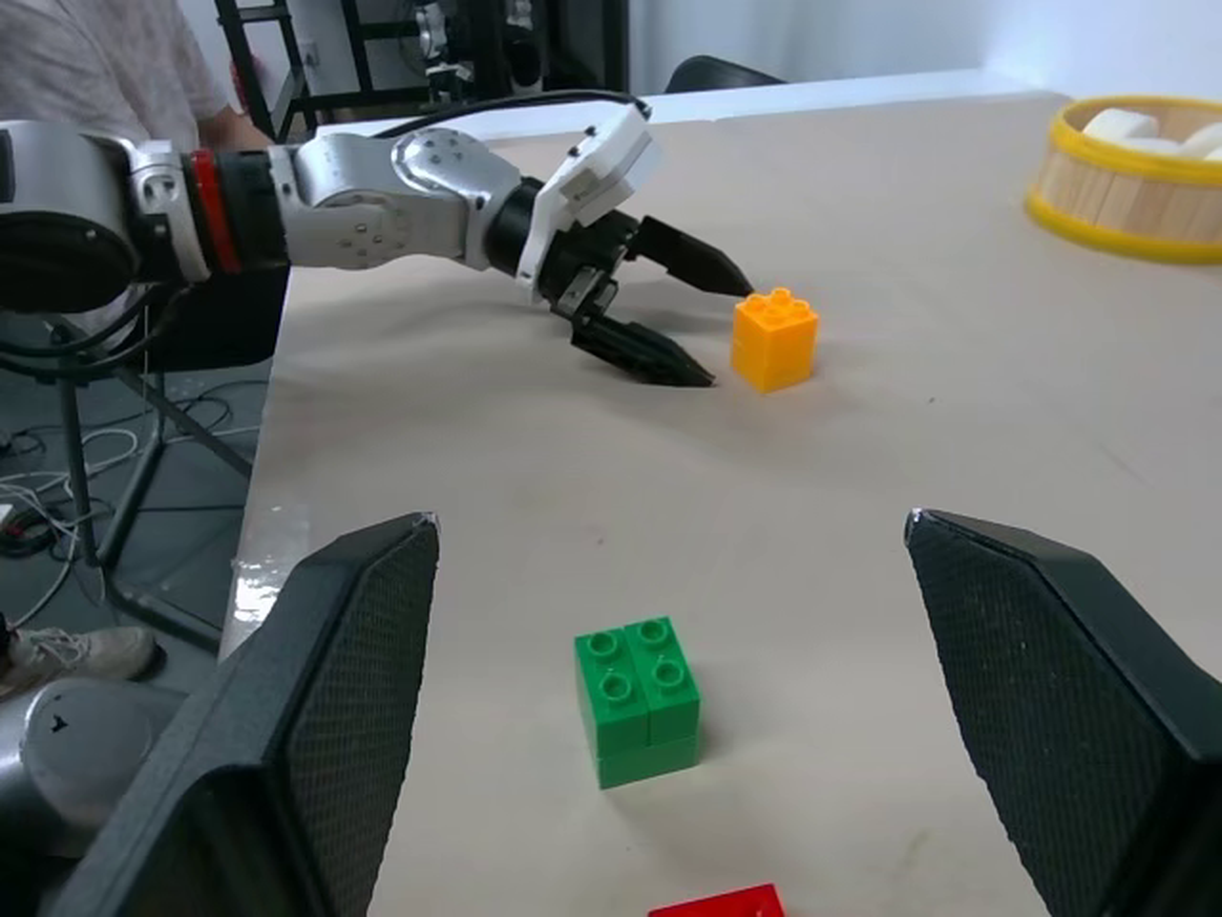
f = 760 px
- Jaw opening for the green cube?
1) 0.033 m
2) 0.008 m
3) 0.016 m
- 1) 0.033 m
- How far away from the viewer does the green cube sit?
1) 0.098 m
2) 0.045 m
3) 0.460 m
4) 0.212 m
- 4) 0.212 m
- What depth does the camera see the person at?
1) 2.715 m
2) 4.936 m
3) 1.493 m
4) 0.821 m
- 4) 0.821 m
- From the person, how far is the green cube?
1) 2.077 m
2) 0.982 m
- 2) 0.982 m
